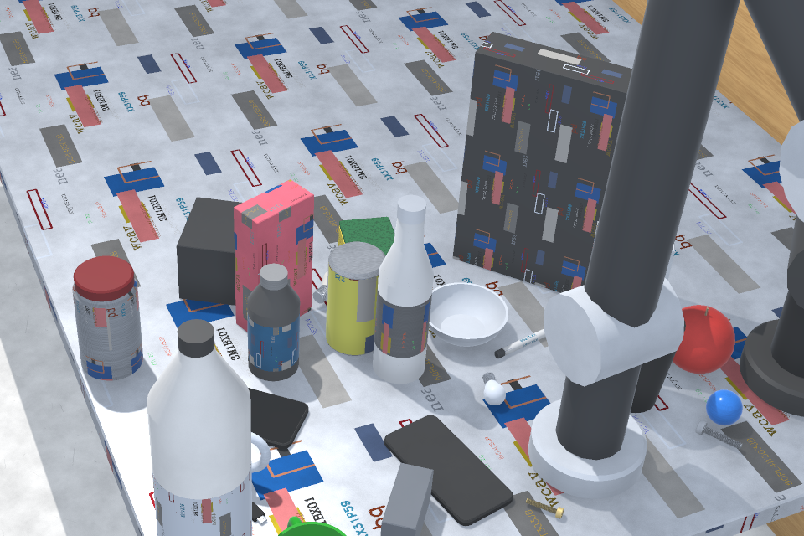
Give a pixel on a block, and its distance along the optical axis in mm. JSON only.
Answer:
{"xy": [408, 502], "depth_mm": 1312}

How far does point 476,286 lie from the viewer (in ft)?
5.251

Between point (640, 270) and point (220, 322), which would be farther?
point (220, 322)

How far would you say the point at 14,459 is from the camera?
2209 millimetres

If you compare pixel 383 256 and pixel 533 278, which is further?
pixel 533 278

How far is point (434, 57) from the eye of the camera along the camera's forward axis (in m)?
2.088

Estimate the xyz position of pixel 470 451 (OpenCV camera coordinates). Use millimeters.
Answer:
(73, 196, 1422)

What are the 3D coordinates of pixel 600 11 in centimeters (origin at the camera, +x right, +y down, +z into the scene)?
(33.5, -43.2, 224.4)

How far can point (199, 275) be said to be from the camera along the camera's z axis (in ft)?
5.160

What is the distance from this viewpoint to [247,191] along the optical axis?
177.9cm

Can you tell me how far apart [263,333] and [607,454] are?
0.391 m

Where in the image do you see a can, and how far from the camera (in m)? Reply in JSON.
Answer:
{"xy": [353, 297], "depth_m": 1.480}

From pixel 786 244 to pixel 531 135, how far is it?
0.440 m

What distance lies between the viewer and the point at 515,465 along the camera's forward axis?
142.2 cm

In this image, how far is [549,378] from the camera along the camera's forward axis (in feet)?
5.024

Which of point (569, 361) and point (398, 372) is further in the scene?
point (398, 372)

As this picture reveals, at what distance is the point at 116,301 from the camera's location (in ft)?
4.640

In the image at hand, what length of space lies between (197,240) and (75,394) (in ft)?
2.893

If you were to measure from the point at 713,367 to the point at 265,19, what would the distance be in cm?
99.5
